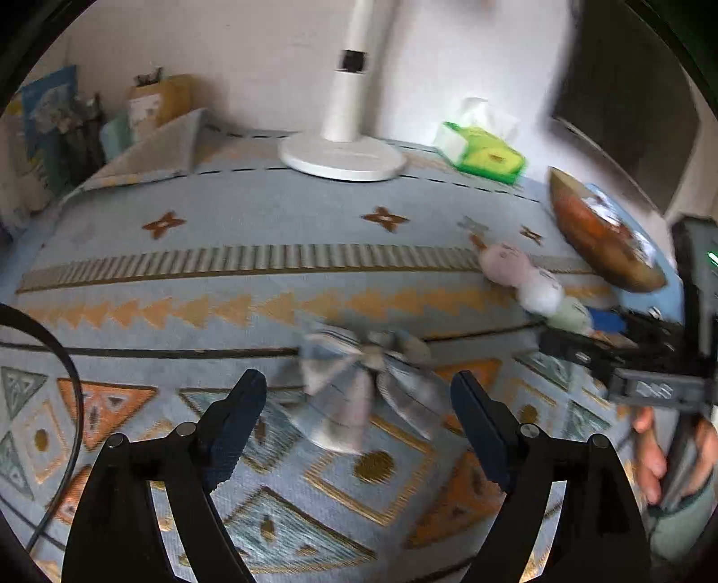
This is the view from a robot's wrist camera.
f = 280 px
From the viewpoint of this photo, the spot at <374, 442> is 12cm away.
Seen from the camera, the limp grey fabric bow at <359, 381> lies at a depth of 12cm.
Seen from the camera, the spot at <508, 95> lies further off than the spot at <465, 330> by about 17cm.
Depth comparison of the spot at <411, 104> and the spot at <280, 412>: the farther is the spot at <411, 104>.
